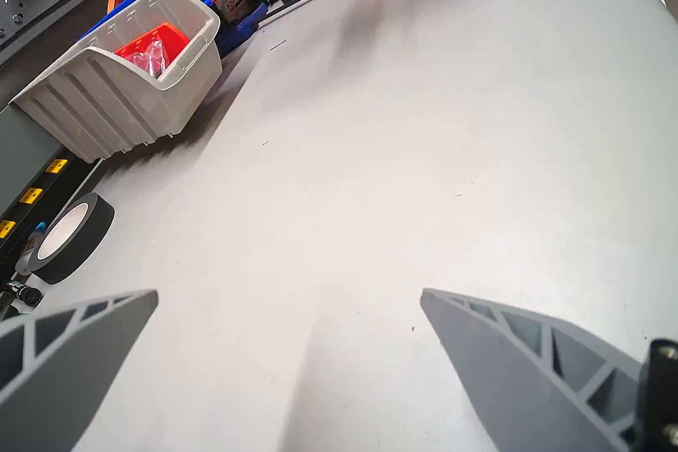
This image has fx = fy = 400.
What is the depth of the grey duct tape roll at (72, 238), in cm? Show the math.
Physical span ≈ 10.4 cm
Edges: (39, 277), (103, 200)
Span in the image = √((103 - 39)² + (277 - 200)²) = 100 px
Depth = focal length · physical span / span in the image = 400 · 10.4 / 100 = 41.6 cm
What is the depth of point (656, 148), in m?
0.147
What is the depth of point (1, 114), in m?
0.450
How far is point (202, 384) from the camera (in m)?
0.201
